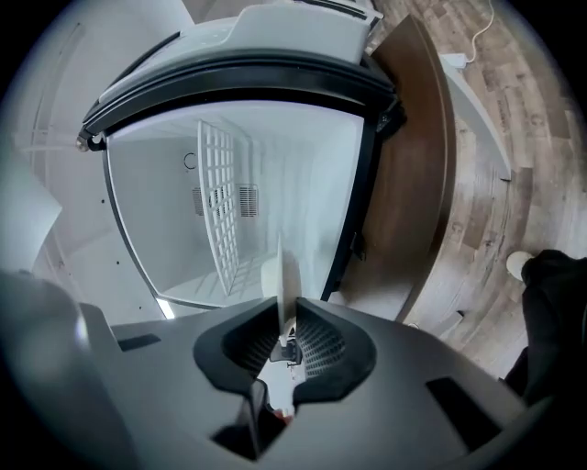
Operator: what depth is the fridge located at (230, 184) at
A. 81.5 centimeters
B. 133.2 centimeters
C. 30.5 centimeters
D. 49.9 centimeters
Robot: C
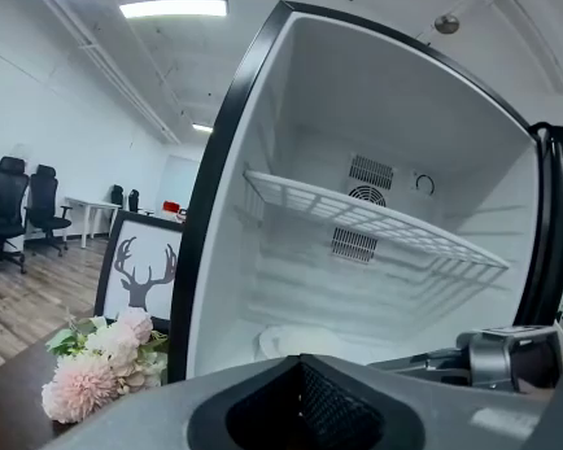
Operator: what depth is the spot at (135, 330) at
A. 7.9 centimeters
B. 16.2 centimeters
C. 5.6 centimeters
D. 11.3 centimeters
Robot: B
